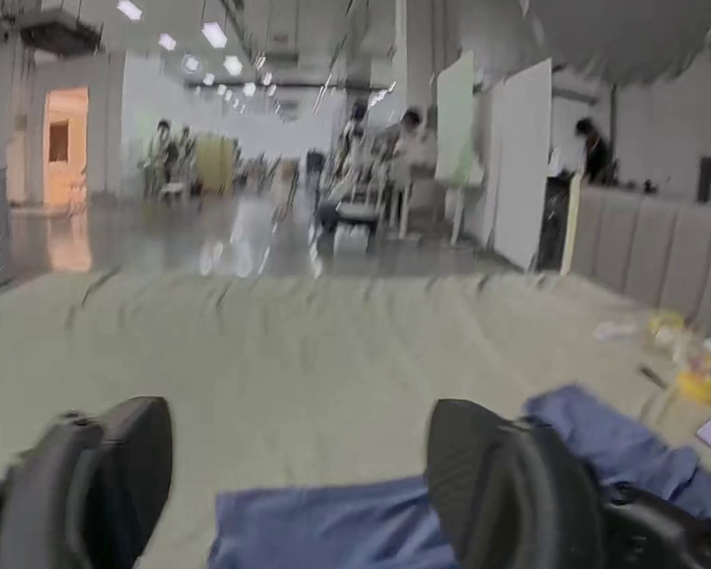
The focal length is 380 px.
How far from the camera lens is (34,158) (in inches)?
204.75

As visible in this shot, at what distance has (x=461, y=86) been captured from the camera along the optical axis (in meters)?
3.94

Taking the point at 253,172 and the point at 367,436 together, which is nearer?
the point at 367,436

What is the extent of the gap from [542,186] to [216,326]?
9.309 feet

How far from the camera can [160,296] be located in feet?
3.07

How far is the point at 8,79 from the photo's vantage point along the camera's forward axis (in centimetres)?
419.4

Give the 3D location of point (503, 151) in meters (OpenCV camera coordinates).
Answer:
(1.515, -1.272, 3.476)

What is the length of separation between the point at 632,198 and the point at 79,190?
25.846ft

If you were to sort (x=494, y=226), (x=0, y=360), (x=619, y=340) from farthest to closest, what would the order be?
(x=494, y=226) > (x=619, y=340) > (x=0, y=360)

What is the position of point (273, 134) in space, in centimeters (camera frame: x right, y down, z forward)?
(-156.3, -289.8, 683.2)

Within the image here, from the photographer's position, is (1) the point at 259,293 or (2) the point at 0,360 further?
(1) the point at 259,293

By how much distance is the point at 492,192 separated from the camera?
381.5 cm

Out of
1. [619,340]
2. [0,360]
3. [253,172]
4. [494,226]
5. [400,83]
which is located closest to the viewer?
[0,360]

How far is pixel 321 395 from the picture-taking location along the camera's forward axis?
61.6 centimetres

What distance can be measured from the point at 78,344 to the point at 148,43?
7787mm

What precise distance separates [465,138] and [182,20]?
605.9 cm

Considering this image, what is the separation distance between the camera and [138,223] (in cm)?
445.0

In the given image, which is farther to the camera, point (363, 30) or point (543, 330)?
point (363, 30)

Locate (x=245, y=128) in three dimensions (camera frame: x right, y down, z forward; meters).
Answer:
(-2.102, -3.019, 6.686)

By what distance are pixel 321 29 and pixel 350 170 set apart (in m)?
4.81

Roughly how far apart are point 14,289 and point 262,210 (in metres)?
5.17

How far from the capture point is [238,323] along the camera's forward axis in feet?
2.79

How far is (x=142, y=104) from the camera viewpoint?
5.93 m
